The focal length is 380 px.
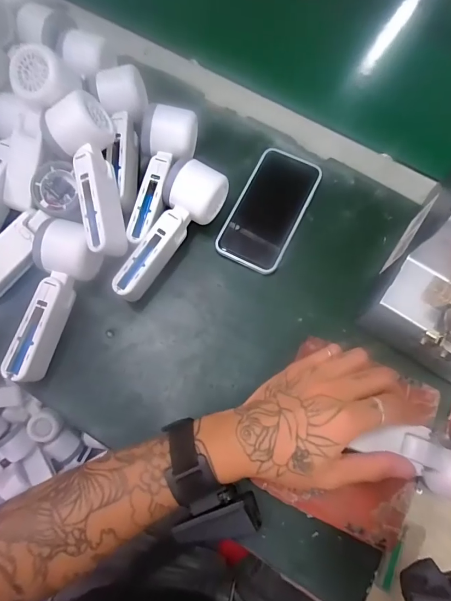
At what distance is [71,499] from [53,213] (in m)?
0.268

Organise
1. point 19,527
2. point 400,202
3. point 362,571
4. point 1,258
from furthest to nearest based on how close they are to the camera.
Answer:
point 400,202, point 1,258, point 362,571, point 19,527

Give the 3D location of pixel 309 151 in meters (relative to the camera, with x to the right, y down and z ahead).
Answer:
(0.100, -0.178, 0.451)

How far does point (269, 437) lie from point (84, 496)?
0.495 feet

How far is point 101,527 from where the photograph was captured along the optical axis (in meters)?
0.286

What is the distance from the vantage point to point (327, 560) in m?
0.340

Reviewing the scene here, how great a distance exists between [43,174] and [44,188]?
0.014m

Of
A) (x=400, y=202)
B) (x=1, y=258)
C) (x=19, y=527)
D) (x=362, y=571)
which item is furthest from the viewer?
(x=400, y=202)

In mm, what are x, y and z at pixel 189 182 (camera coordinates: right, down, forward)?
(-38, -122, 390)

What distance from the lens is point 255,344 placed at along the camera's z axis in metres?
0.393

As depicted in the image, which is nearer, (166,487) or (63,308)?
(166,487)

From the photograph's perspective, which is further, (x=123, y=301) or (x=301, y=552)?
(x=123, y=301)

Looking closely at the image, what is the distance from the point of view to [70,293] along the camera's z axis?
388 mm

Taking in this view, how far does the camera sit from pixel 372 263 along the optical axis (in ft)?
1.369

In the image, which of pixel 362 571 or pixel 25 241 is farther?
pixel 25 241

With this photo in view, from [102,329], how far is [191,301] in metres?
0.100

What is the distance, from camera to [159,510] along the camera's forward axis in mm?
295

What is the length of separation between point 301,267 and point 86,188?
0.768 ft

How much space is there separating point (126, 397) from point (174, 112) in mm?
304

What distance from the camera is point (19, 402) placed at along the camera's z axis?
27.98 inches

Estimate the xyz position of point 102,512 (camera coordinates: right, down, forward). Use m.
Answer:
(-0.094, 0.161, 0.288)

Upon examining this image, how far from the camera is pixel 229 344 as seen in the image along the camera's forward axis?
0.394m

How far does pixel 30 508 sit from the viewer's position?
0.959 ft
